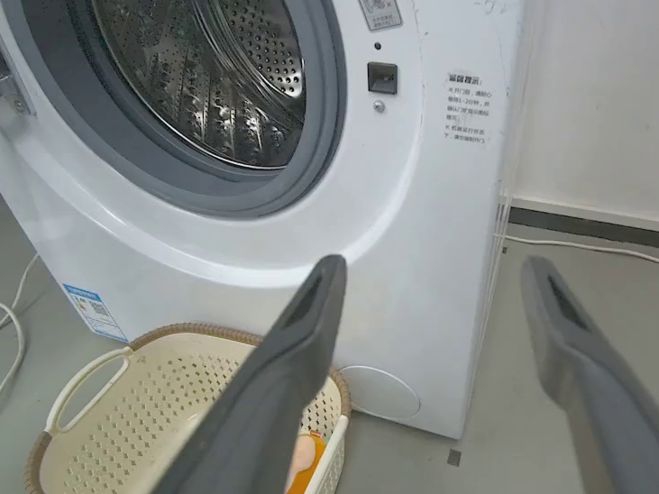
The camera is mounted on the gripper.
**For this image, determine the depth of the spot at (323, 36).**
About 327mm.

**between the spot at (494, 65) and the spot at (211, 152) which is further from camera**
The spot at (211, 152), by depth.

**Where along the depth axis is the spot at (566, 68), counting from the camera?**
I'd estimate 700mm.

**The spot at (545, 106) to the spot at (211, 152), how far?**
~583mm

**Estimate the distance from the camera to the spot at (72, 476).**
Roughly 523mm from the viewpoint.

